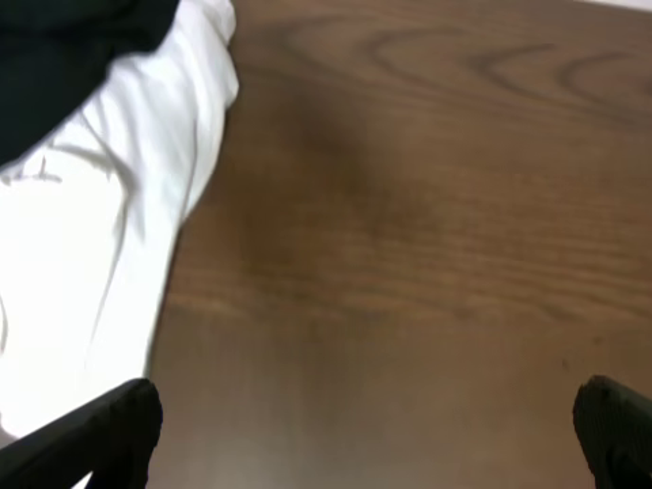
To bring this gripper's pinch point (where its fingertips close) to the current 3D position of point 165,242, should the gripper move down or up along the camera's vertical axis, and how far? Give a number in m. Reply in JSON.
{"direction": "up", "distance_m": 0.035}

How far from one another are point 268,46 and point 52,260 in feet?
0.82

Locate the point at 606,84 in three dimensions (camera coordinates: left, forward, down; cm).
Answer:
(-29.4, 43.2, -16.8)

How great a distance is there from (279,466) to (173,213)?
0.20m

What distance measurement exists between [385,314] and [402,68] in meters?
0.23

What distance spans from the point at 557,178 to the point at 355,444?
0.30m

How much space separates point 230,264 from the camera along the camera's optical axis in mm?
347

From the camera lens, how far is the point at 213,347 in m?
0.33

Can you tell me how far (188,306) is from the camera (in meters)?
0.34

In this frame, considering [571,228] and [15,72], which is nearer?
[15,72]

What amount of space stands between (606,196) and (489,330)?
18.3cm

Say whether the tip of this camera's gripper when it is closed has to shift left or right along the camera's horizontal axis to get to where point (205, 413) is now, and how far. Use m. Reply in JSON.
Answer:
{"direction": "left", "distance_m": 0.092}

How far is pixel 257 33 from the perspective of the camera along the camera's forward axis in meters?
0.41

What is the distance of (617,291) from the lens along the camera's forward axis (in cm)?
36.9

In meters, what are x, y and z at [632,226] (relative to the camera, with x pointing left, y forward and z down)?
(-0.290, 0.389, -0.017)

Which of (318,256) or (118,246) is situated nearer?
(118,246)

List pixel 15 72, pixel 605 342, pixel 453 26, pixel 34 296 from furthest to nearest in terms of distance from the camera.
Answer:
pixel 453 26
pixel 605 342
pixel 15 72
pixel 34 296

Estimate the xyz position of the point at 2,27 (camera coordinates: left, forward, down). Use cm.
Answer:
(22.3, 32.8, -15.0)

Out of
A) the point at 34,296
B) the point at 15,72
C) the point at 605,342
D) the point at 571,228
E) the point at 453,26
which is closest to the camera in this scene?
the point at 34,296

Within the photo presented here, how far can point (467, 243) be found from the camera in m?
0.37

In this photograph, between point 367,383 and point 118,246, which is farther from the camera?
point 367,383

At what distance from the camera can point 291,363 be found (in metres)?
0.33

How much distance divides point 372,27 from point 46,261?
13.25 inches

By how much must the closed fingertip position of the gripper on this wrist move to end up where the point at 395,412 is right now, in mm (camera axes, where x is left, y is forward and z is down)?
(-44, 232, 92)

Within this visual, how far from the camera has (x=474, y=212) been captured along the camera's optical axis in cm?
37.8

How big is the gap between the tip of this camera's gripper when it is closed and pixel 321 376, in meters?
0.24

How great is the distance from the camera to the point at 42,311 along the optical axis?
0.946 feet
